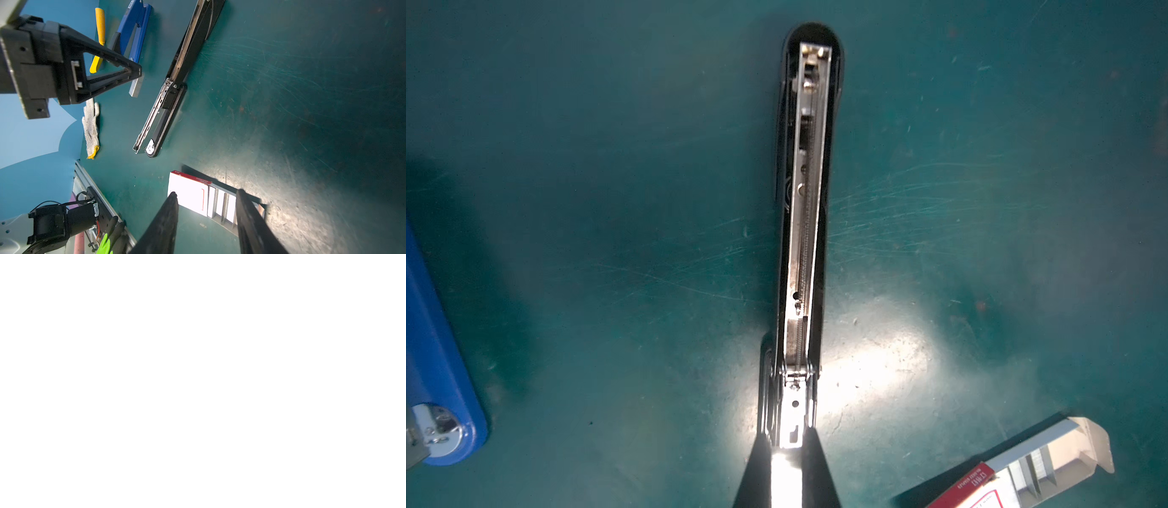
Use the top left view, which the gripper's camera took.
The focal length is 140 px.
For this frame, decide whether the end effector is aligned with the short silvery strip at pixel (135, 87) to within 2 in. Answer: Nope
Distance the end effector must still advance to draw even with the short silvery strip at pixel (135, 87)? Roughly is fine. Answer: 14 cm
